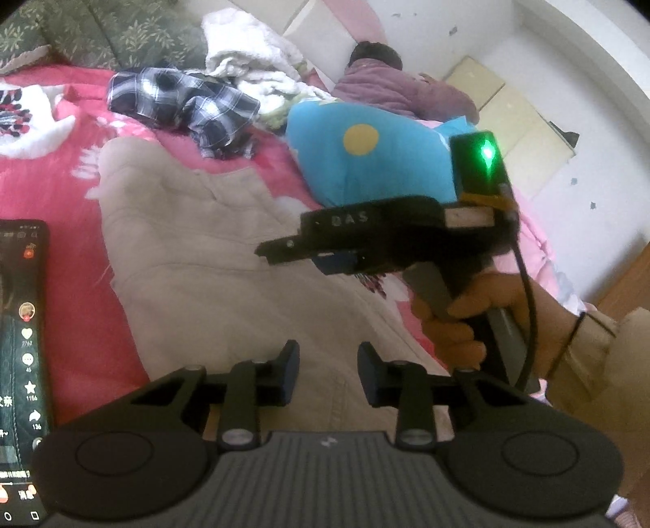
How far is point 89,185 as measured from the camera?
0.167 m

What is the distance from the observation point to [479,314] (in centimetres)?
17.3

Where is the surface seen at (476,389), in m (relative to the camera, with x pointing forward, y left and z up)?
(0.078, -0.044, -0.033)

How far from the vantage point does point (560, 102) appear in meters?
1.620

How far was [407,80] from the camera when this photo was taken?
0.864 meters

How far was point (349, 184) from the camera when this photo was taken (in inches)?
18.11

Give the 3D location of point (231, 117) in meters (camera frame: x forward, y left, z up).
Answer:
(0.345, 0.126, 0.211)

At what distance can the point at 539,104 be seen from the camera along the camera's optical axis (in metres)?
1.716

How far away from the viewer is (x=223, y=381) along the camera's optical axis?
8.8 centimetres

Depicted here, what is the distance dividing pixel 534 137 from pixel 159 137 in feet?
7.212

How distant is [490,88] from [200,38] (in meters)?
2.048

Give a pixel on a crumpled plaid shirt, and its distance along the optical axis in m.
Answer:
[183, 106], 0.307 m

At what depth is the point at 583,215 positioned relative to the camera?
66.45 inches

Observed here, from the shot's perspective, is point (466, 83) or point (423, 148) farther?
point (466, 83)

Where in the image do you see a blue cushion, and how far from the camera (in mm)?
[366, 159], 437 mm

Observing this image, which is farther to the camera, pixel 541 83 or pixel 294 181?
pixel 541 83

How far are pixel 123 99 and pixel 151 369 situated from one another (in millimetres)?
293

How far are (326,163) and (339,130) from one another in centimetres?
6.2
